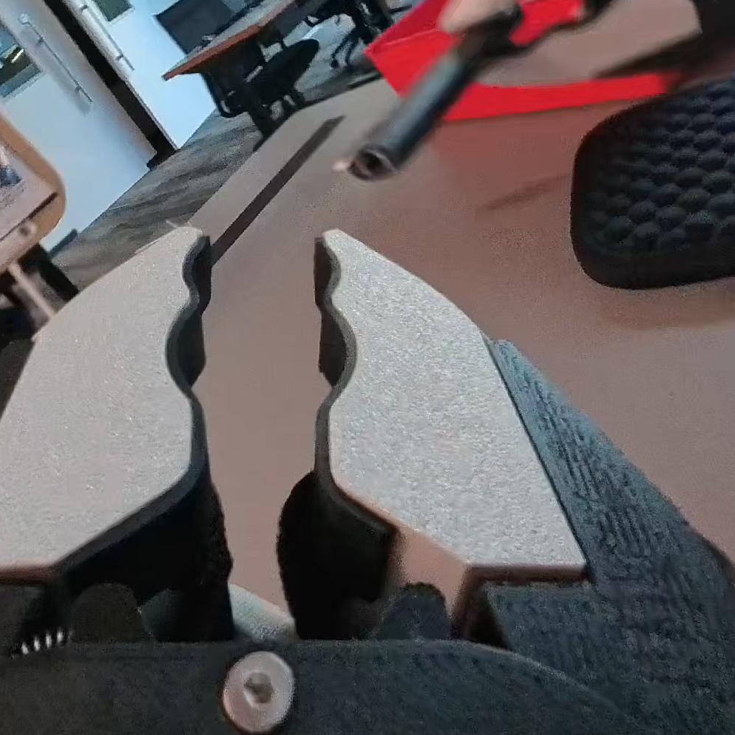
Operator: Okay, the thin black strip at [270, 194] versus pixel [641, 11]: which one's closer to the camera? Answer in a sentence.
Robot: Of pixel [641, 11] and the thin black strip at [270, 194], the one nearer the lens is pixel [641, 11].
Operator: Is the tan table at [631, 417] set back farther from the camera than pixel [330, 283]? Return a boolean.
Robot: true
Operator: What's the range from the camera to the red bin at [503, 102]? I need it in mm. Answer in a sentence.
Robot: Seen from the camera, the red bin at [503, 102] lies at a depth of 557 mm.
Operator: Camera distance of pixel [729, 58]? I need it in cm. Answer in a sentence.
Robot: From where the picture was taken, pixel [729, 58] is about 45.2 cm away.
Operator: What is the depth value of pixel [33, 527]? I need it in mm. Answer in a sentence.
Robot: The distance between the lens and pixel [33, 527] is 64 mm.
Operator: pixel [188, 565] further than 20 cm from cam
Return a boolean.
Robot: false
